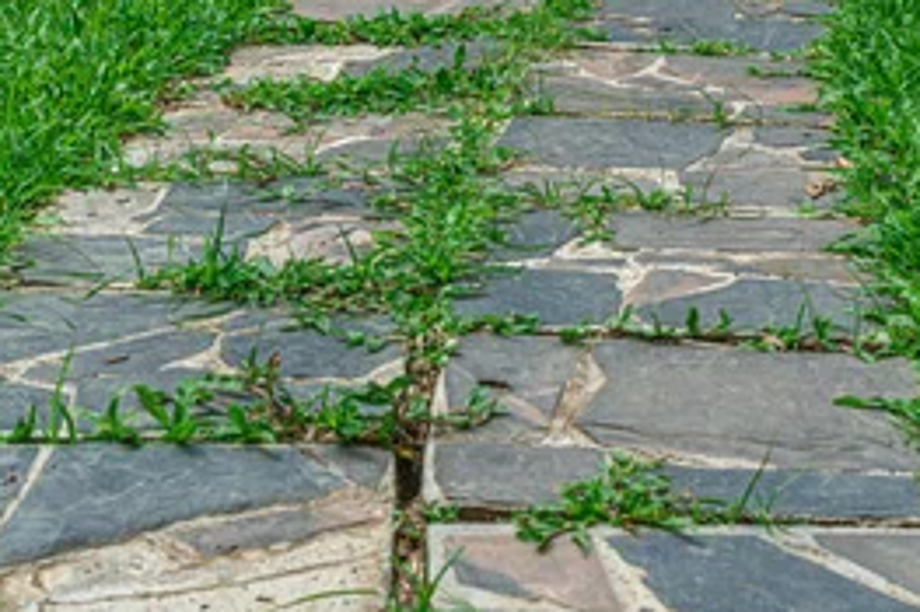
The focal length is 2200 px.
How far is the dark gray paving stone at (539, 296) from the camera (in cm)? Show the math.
Endpoints: (458, 302), (621, 306)
Actual size ≈ 23.1 cm
Apparent size = √((621 − 458)² + (306 − 302)²) = 163 px
Depth = focal length × actual size ÷ apparent size = 2200 × 23.1 ÷ 163 = 311.8 cm
